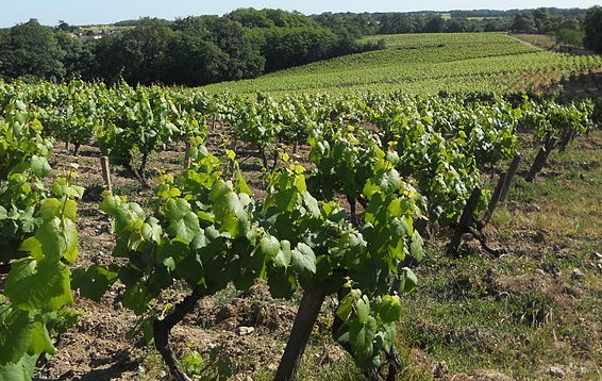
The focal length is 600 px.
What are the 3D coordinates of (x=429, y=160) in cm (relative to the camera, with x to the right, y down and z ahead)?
(173, -41, 811)

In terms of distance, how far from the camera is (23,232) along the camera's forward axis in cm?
442

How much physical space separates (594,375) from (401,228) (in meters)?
2.45

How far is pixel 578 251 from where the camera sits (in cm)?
812

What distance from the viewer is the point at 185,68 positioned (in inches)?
2474

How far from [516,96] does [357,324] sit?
29.9m

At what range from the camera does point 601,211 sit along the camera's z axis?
10408 millimetres

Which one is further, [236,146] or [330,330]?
[236,146]

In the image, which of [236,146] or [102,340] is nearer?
[102,340]

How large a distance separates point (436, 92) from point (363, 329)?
32048 millimetres

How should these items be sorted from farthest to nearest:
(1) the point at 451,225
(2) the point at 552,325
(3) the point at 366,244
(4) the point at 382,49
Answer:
(4) the point at 382,49 > (1) the point at 451,225 > (2) the point at 552,325 > (3) the point at 366,244

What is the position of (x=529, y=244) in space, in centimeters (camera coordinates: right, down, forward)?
(324, 76, 853)

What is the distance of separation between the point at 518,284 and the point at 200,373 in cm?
399

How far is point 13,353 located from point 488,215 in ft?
24.3

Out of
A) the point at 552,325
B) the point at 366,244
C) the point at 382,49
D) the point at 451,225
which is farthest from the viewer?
the point at 382,49

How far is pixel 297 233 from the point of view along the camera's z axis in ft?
12.8

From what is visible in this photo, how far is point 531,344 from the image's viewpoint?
5.40m

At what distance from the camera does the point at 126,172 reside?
43.2 feet

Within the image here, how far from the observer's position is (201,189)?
4.29 metres

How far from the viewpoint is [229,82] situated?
63.7 metres

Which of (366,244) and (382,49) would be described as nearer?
(366,244)

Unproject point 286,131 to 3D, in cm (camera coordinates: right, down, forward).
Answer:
(-34, -140, 1429)

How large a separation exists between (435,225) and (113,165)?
6587mm
